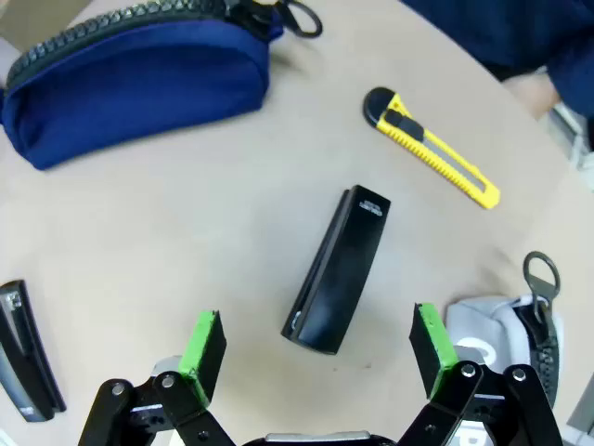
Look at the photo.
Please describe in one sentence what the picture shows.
The picture shows a pale tabletop holding two black staplers, a yellow utility knife, a blue pouch and a light grey pouch, with black gripper fingers bearing green strips at the lower edge and part of a person in dark blue clothing at the upper right.

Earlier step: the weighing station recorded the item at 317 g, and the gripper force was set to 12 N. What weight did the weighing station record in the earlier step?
The weighing station recorded a weight of 317 g.

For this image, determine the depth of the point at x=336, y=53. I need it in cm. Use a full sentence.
The range from the camera to the point at x=336, y=53 is 26.8 cm.

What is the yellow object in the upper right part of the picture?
It is a utility knife with a yellow and black handle.

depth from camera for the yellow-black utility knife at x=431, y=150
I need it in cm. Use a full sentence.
From the viewpoint of this photo, the yellow-black utility knife at x=431, y=150 is 26.0 cm away.

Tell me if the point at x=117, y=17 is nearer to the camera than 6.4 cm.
No.

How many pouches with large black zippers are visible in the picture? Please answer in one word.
Two.

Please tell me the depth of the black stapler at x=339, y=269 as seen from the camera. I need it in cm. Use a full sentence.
In this image, the depth of the black stapler at x=339, y=269 is roughly 20.9 cm.

